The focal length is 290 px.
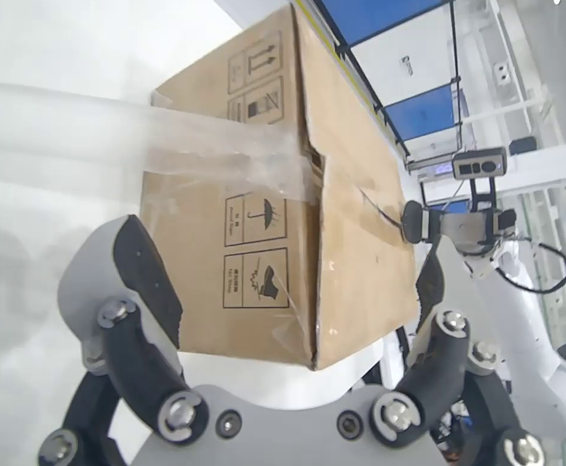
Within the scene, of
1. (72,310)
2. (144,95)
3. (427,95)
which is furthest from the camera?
(427,95)

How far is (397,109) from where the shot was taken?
4.071 m

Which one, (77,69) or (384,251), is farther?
(384,251)

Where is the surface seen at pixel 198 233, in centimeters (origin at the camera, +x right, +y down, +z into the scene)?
(-6.0, 0.1, 20.6)

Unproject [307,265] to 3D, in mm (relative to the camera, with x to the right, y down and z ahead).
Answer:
(14, 18, 159)

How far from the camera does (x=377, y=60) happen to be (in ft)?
10.098

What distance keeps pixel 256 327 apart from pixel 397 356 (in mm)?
2032

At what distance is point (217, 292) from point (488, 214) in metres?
0.373

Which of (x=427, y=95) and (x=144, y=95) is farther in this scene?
(x=427, y=95)

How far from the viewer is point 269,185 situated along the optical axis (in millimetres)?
176

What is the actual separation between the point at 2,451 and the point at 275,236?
203 mm

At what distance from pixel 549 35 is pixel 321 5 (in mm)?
7416

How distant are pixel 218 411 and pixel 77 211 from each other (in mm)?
212

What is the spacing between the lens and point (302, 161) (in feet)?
0.561

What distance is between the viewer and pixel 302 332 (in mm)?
151

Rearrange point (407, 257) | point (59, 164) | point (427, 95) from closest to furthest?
point (59, 164) → point (407, 257) → point (427, 95)

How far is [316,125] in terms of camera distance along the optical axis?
0.619 ft

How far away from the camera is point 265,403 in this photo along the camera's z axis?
0.358 meters

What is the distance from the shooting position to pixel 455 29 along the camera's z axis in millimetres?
2641

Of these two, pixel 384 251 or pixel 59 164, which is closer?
pixel 59 164

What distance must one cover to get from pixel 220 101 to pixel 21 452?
0.264 meters

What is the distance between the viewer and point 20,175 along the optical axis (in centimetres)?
18.5

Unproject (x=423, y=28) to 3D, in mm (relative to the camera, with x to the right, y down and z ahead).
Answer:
(1383, -2022, 2643)
